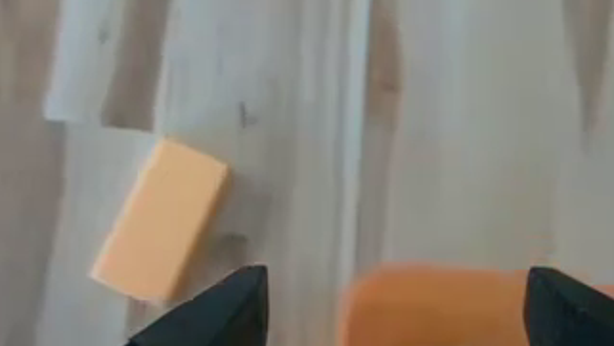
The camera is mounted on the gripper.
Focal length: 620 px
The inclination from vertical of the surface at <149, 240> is 89 deg.
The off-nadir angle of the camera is 14 deg.
